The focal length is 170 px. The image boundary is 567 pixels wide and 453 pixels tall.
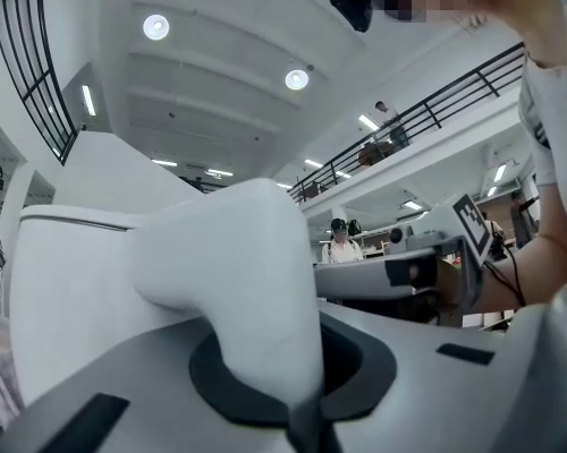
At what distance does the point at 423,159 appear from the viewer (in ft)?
7.156

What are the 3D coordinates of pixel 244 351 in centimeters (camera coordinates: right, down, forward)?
(-1.8, 5.7, 6.7)

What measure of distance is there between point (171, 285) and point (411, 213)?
608.6cm

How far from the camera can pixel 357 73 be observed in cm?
285.3

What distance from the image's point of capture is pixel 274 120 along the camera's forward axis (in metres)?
4.480

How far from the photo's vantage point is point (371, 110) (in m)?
3.542

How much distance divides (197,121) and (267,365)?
5.687 metres

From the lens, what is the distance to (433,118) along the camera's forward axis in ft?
6.514

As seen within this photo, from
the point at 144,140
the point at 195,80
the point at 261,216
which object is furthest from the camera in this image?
the point at 144,140

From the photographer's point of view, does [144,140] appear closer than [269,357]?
No

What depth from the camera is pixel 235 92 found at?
3521 mm

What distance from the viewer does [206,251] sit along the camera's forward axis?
70 mm

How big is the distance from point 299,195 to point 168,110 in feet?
14.923

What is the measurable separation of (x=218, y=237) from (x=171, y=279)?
1.47 inches

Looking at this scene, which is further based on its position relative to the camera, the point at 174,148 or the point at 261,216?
the point at 174,148

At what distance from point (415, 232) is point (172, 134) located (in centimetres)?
621.1

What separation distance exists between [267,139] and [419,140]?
14.223 ft

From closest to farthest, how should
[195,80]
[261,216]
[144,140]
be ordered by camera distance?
1. [261,216]
2. [195,80]
3. [144,140]

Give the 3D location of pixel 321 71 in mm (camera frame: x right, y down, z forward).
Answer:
(882, -3637, 3103)

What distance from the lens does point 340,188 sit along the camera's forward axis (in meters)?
3.536

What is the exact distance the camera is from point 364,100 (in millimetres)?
3334

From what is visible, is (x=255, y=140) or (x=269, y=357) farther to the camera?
(x=255, y=140)

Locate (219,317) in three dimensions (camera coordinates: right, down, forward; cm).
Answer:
(-2.9, 4.1, 7.0)
